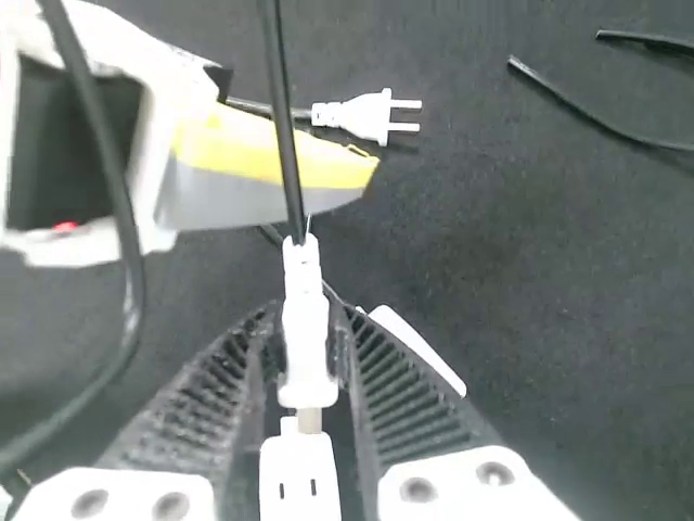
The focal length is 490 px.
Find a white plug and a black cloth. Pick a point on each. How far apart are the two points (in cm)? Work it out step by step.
White plug: pixel (362, 116), depth ≈ 23.5 cm
Black cloth: pixel (528, 238), depth ≈ 22.8 cm
Difference across the image ≈ 9.6 cm
Depth difference = 23.5 - 22.8 = 0.7 cm
Straight-line distance = √(difference across the image² + depth difference²) = √(9.6² + 0.7²) = 9.6 cm
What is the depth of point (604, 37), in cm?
25.6
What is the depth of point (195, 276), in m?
0.23
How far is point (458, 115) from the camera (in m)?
0.25
